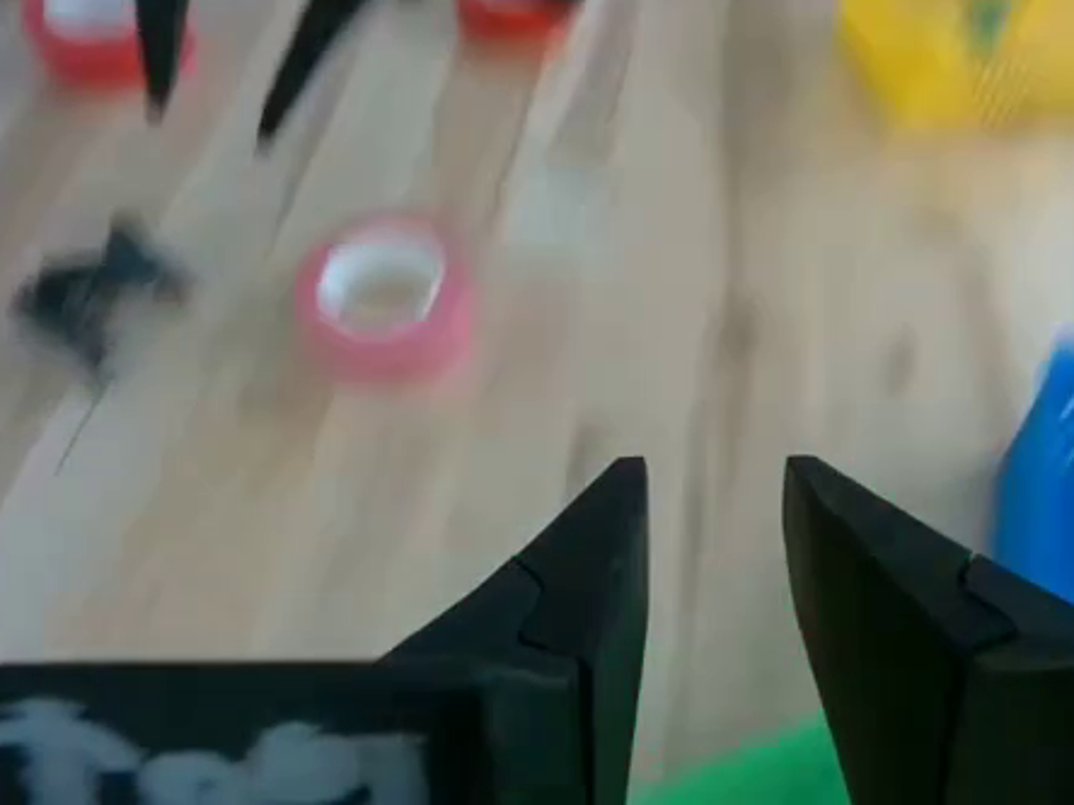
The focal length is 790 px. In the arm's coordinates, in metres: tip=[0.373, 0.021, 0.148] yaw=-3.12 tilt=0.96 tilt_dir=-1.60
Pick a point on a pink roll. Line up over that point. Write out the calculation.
Pink roll: pixel (385, 298)
Where the gripper would land: (653, 721)
Error right in the image ≈ -0.107 m
Error up in the image ≈ 0.148 m
Image right, in the arm's axes = (cos(yaw), sin(yaw)) = (cos(-3.12), sin(-3.12)) = (-1.000, -0.022)
Image up, in the arm's axes = (-sin(yaw), cos(yaw)) = (0.022, -1.000)
Move = error right × image right + error up × image up = -0.107 × (-1.000, -0.022) + 0.148 × (0.022, -1.000) = (0.110, -0.146) m
Target = tip + move = (0.373, 0.021) + (0.110, -0.146) = (0.483, -0.125) m
Length of the move = √(0.110² + (-0.146)²) = 0.183 m
Lined up before the move (within 0.02 m)? 0.183 ≥ 0.02, so no
